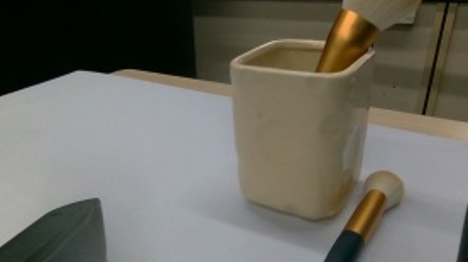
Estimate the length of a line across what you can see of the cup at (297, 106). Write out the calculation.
True size ≈ 13.2 cm
Edge pixels: (291, 214), (302, 40)
Size in the image = √((302 - 291)² + (214 - 40)²) = 174 px
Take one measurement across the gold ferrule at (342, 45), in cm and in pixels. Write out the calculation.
True size ≈ 2.5 cm
Edge pixels: (328, 38), (361, 55)
Size in the image = √((361 - 328)² + (55 - 38)²) = 37 px
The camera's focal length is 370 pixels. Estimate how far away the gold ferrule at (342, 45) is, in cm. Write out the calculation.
Distance from the camera = focal length × true size / size in the image = 370 × 2.5 / 37 = 25.0 cm
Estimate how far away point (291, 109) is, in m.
0.222
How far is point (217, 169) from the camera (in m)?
0.340
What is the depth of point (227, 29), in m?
1.638
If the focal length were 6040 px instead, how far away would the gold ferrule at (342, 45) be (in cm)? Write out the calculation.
Distance from the camera = focal length × true size / size in the image = 6040 × 2.5 / 37 = 408.1 cm
